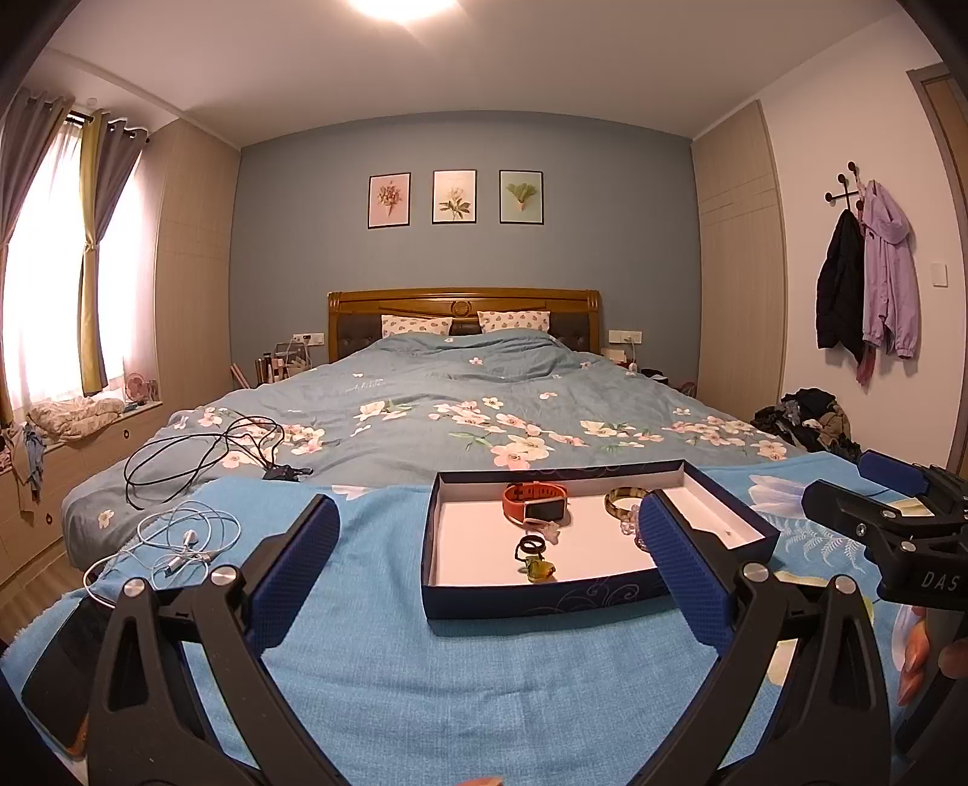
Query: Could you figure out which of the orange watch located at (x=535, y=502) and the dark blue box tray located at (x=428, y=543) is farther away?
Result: orange watch
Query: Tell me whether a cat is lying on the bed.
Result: No, there is no cat on the bed.
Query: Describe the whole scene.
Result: A bedroom is seen past the dark jaws of a gripper, with a large bed covered in floral bedding. A shallow open box holding a few small accessories sits on a cloth at the near end of the bed, with cables lying to its left. Three framed plant pictures hang on the far wall, and clothes hang from hooks on the right.
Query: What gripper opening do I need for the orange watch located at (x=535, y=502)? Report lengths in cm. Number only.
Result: 6.3
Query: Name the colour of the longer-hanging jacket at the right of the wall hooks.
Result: The jacket is light purple.
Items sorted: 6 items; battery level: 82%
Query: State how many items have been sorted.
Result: 6 items
